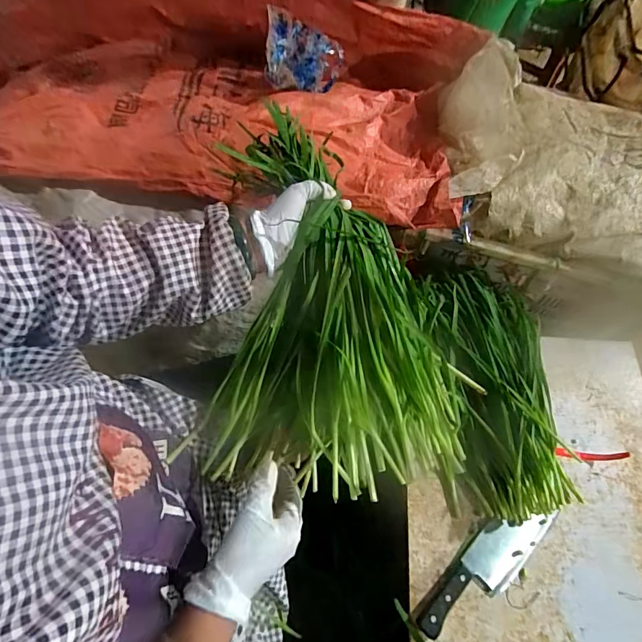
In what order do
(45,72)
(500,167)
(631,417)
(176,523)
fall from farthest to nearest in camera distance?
(45,72)
(500,167)
(631,417)
(176,523)

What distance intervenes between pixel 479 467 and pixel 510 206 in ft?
1.44

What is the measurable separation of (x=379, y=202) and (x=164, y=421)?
0.46 m

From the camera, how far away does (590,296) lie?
0.78m

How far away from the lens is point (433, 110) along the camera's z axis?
0.82m

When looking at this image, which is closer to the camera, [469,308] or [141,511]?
[141,511]

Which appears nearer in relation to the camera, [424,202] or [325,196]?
[325,196]

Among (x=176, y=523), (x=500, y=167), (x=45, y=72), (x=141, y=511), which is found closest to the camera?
(x=141, y=511)

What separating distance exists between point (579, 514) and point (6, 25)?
1369mm

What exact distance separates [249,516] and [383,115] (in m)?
0.74

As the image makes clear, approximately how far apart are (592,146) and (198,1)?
0.78m

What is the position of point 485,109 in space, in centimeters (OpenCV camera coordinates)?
(28.9, -36.5, 71.9)

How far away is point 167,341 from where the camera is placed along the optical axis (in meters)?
0.67

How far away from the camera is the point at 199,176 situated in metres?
0.69

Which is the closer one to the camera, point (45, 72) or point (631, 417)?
point (631, 417)

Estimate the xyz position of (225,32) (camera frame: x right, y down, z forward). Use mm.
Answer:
(-181, -556, 841)

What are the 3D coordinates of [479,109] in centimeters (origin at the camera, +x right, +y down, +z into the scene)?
(28.0, -36.8, 72.4)

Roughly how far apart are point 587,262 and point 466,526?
1.645 ft

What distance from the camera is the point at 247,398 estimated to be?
1.546ft

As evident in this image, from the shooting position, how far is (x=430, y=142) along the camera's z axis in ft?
2.53

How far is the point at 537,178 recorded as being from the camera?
71.2cm

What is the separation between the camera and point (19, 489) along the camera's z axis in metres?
0.23

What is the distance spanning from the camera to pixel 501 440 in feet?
1.88
